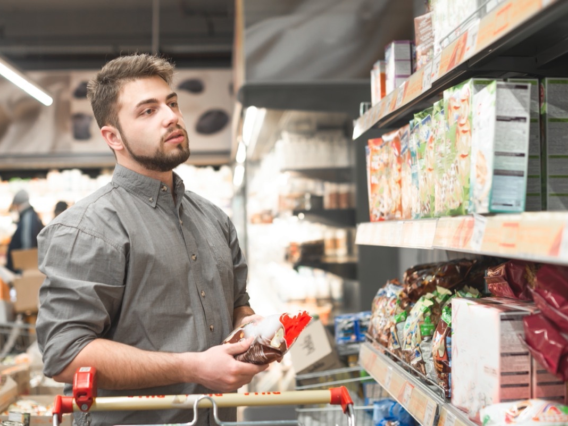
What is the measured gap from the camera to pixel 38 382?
144 inches

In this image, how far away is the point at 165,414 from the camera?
1770mm

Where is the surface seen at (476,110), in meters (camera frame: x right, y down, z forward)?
(0.38, -0.20, 1.23)

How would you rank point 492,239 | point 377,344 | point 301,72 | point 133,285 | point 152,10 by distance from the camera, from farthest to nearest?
point 152,10
point 301,72
point 377,344
point 133,285
point 492,239

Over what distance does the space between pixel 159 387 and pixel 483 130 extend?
3.76 feet

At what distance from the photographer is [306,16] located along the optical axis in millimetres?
3821

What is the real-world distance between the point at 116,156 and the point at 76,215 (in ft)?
1.07

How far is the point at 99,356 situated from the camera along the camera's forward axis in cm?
161

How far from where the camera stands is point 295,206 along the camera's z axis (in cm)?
436

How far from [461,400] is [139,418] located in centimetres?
92

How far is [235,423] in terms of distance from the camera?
1.39 meters

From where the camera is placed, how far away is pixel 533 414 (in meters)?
1.07

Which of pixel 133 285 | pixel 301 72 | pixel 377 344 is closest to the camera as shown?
pixel 133 285

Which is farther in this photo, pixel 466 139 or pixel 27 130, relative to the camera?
pixel 27 130

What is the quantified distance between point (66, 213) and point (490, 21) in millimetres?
1267

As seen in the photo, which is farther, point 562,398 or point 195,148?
point 195,148

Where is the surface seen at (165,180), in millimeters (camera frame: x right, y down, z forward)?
(-387, -106, 2029)

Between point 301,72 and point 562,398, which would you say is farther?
point 301,72

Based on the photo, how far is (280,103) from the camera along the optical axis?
3.85 m

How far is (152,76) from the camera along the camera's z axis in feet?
6.60

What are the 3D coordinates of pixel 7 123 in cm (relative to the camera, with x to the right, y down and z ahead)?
(-401, -130, 897)

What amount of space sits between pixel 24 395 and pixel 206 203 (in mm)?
1733

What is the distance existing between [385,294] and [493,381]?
1108mm
